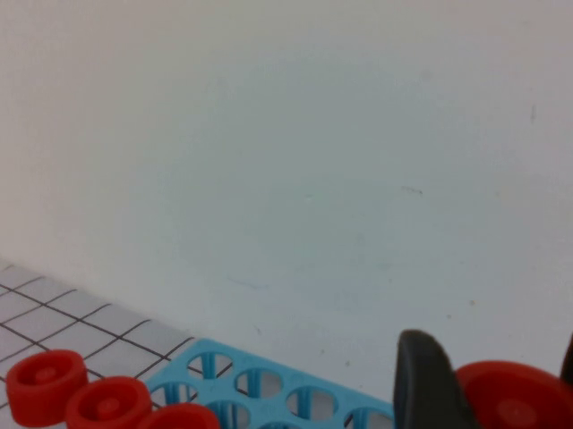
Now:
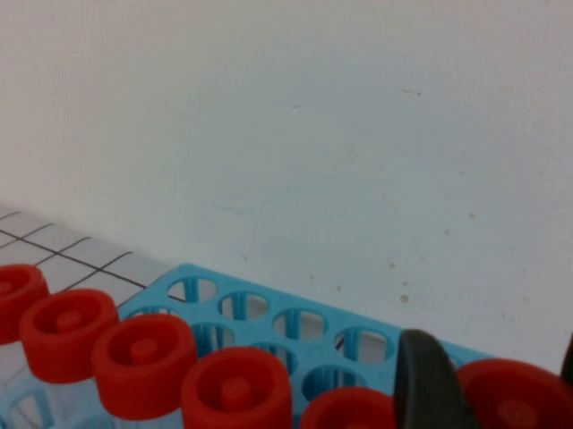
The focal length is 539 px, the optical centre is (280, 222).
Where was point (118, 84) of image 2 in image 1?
[146, 167]
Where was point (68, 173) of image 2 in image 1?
[93, 244]
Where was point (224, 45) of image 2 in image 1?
[245, 138]
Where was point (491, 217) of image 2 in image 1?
[489, 304]
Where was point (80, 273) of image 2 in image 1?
[101, 340]
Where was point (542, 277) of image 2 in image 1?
[537, 362]
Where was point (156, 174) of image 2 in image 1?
[177, 249]
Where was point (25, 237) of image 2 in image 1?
[48, 303]
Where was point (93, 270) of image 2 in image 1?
[113, 338]
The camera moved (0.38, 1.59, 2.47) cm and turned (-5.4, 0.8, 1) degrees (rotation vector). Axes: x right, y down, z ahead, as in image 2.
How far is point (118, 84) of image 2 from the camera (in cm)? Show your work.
Same point in image 1: (146, 167)
Lens distortion: small
With the camera's turn undone = (146, 167) rotated by (5.4, -0.8, -1) degrees = (135, 117)
Disparity in y = 117 - 84 = 33 px
Pixels from centre = 117 - 222 = -105 px
Depth = (focal length * move down - pixels from centre * move ahead) / disparity = (539 * 1.59 - (-105) * 2.47) / 33 = (857.01 - (-259.35)) / 33 = 1116.36 / 33 = 33.8 cm
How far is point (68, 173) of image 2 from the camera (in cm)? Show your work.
Same point in image 1: (93, 244)
Lens distortion: small
With the camera's turn undone = (93, 244) rotated by (5.4, -0.8, -1) degrees = (84, 196)
Disparity in y = 196 - 173 = 23 px
Pixels from centre = 196 - 222 = -26 px
Depth = (focal length * move down - pixels from centre * move ahead) / disparity = (539 * 1.59 - (-26) * 2.47) / 23 = (857.01 - (-64.22)) / 23 = 921.23 / 23 = 40.1 cm
